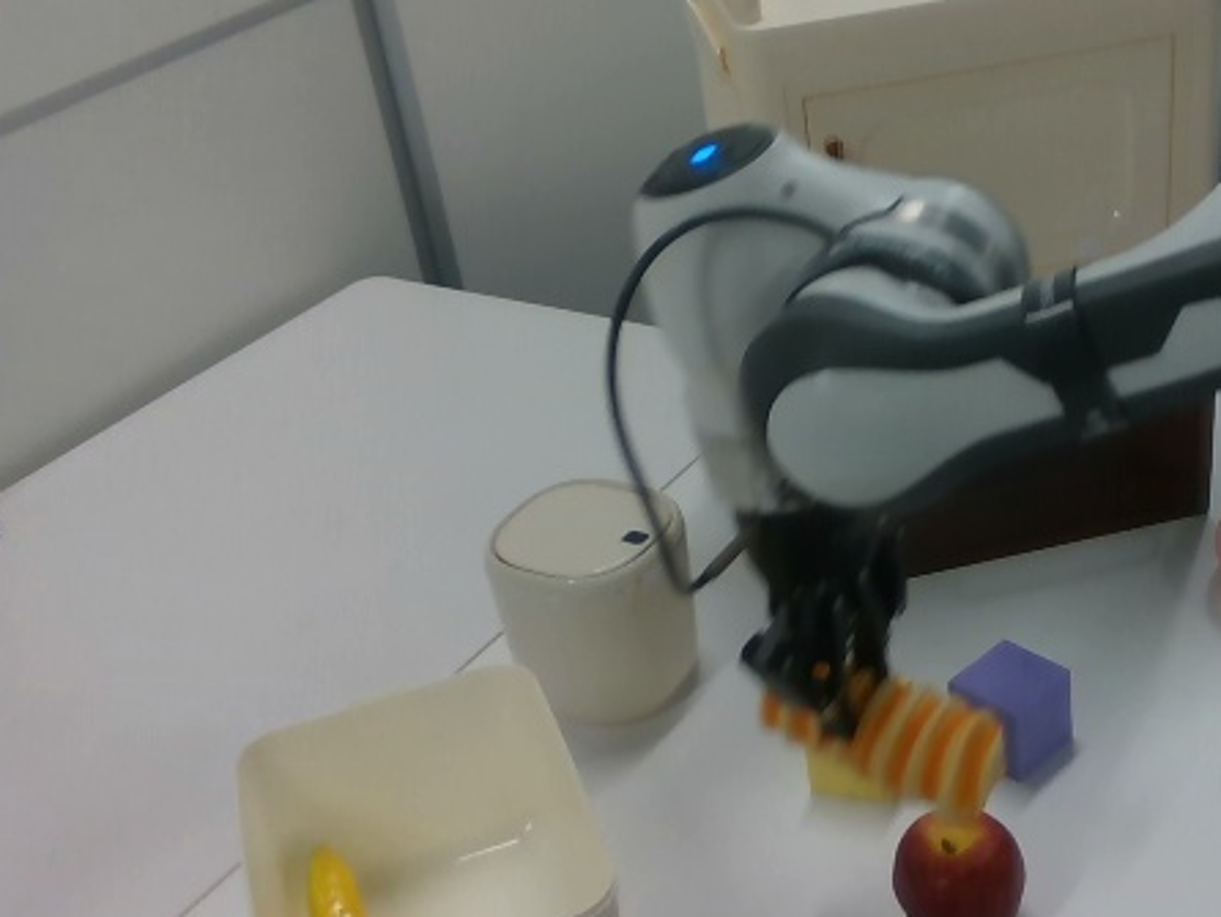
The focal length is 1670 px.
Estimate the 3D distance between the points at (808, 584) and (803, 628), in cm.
3.1
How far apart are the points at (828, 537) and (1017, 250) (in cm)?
18.3
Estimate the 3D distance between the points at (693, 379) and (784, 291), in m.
0.07
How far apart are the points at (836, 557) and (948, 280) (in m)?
0.20
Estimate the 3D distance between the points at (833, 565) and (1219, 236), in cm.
31.2
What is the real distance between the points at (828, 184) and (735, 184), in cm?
4.2
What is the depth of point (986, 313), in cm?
65.8
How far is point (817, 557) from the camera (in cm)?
85.9
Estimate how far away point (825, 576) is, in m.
0.87
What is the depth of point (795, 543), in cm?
85.3
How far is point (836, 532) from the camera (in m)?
0.85
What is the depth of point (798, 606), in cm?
88.0
